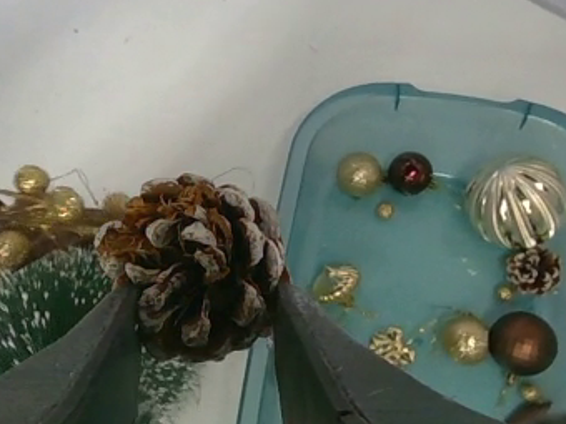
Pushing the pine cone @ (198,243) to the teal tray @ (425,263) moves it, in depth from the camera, farther
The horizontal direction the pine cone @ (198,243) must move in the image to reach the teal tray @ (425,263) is right.
